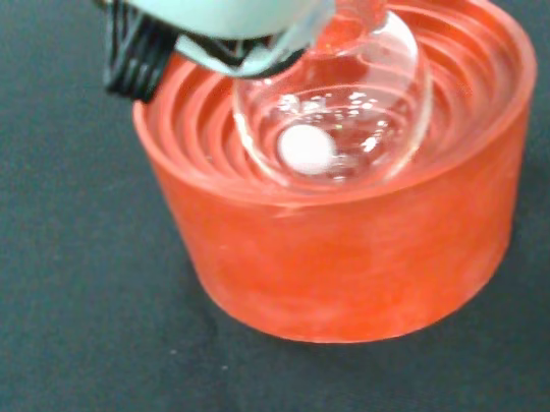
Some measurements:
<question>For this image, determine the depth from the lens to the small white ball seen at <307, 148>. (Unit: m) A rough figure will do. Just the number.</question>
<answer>0.14</answer>
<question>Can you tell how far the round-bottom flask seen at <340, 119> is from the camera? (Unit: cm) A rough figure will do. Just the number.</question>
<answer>15</answer>
